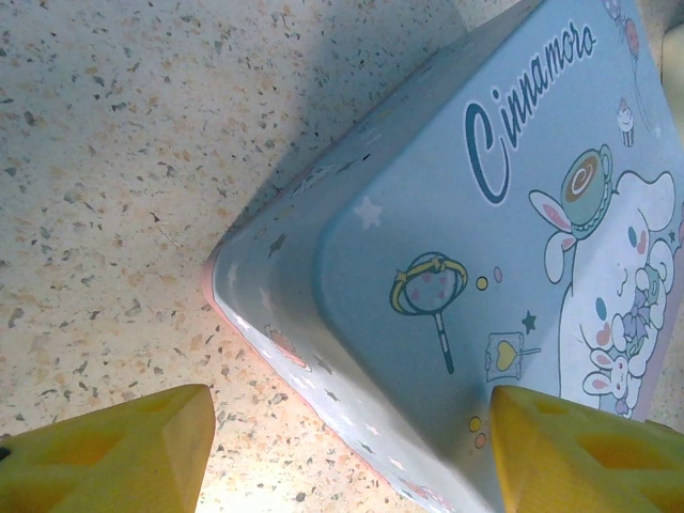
1. What's the depth of point (84, 307) in this frame? Report lengths in centimetres.
11.2 centimetres
2. Say how far point (164, 153) is from point (394, 294). Report lengths in centimetres.
8.9 centimetres
3. Checking: how far is point (252, 250) from my camera right now? Report lengths in centimetres.
10.0 centimetres
